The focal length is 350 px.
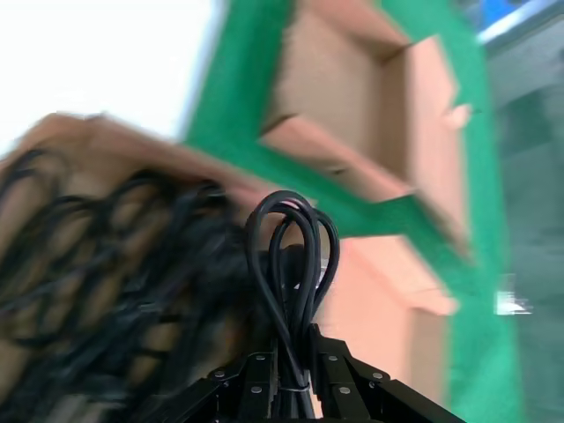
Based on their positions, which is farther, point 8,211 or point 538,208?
point 538,208

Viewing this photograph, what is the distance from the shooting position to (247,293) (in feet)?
0.889

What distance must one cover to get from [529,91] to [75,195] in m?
4.185

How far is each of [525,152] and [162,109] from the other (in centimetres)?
337.4

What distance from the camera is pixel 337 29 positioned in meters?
0.475

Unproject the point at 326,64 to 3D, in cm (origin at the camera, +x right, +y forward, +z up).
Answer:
(5.5, 44.0, 19.0)

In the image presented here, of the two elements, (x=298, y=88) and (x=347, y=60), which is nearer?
(x=298, y=88)

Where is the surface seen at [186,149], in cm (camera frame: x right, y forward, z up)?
(-6.8, 24.1, 4.5)

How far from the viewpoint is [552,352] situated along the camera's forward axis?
213.2 cm

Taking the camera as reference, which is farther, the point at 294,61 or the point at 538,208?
the point at 538,208

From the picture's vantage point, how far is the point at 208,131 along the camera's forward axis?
1.035 ft

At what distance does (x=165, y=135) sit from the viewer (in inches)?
11.77

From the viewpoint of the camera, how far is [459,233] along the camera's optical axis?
413mm

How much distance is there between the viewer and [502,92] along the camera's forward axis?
9.985 feet

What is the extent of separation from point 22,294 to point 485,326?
1.800 feet

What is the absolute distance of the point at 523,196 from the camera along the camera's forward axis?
261.5 centimetres

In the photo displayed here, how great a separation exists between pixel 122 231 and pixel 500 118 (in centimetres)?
333.8
